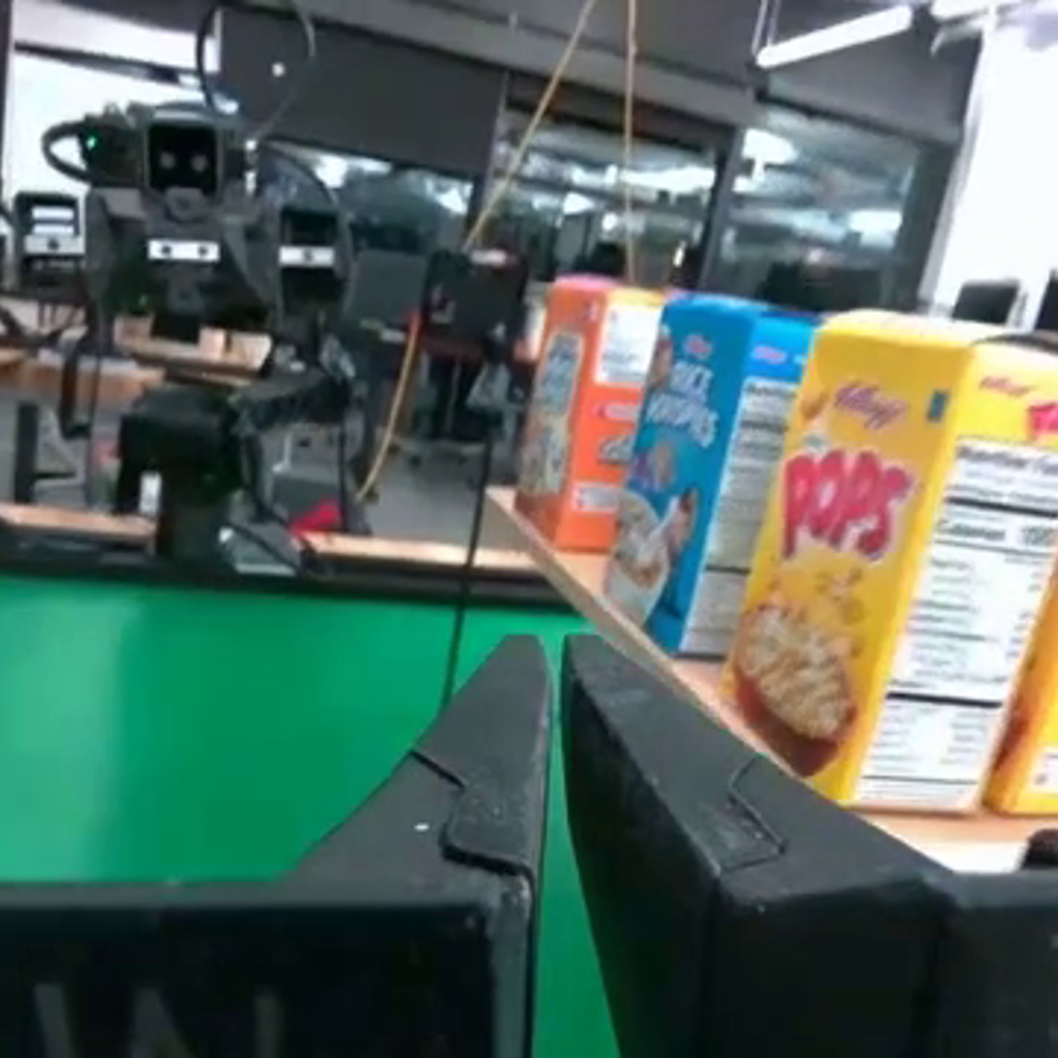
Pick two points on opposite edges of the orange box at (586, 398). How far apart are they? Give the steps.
Physical size ≈ 12.1 cm
Opposite edges: (557, 544), (610, 282)
Size in the image = √((610 − 557)² + (544 − 282)²) = 267 px
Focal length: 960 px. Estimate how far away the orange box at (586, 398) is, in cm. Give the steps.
Distance from the camera = focal length × physical size ÷ size in the image = 960 × 12.1 ÷ 267 = 43.5 cm
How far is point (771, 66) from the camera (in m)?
3.899
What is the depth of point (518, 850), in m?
0.062
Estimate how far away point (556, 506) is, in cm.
45.1
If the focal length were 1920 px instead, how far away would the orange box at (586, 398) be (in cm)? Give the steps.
Distance from the camera = focal length × physical size ÷ size in the image = 1920 × 12.1 ÷ 267 = 87.0 cm
